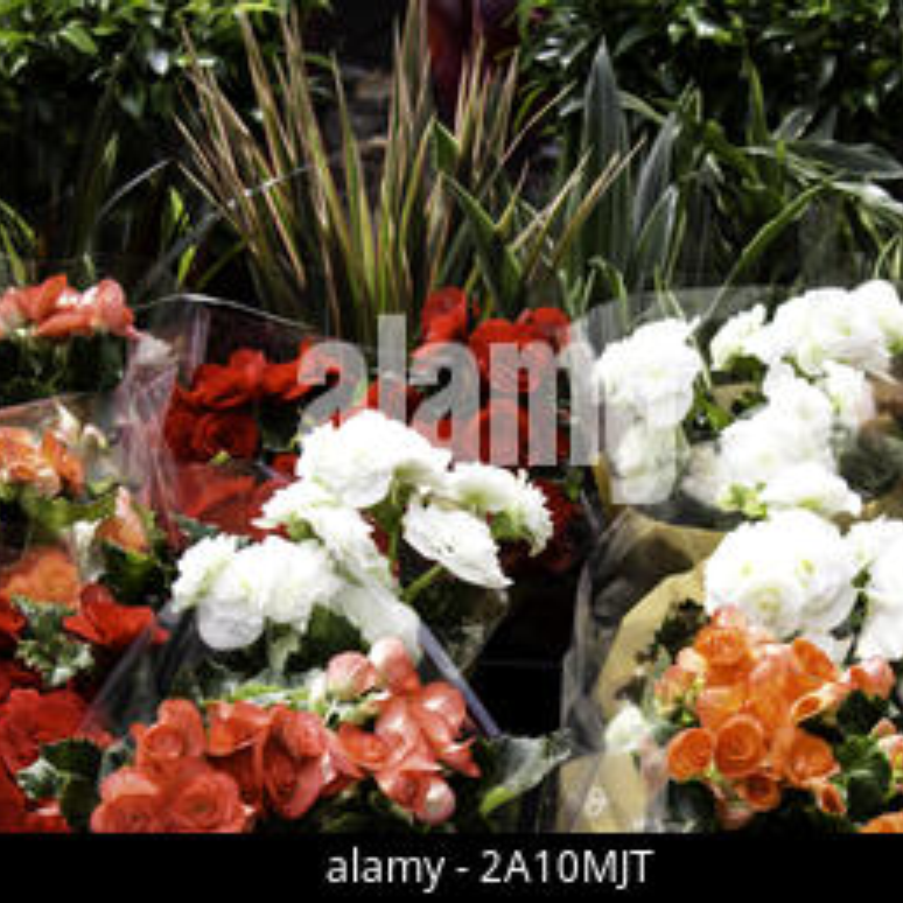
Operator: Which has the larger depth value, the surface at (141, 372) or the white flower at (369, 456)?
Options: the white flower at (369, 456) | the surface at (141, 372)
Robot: the surface at (141, 372)
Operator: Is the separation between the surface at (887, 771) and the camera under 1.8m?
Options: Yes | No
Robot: Yes
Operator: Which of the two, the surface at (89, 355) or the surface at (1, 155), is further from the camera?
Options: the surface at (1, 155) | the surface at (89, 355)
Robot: the surface at (1, 155)
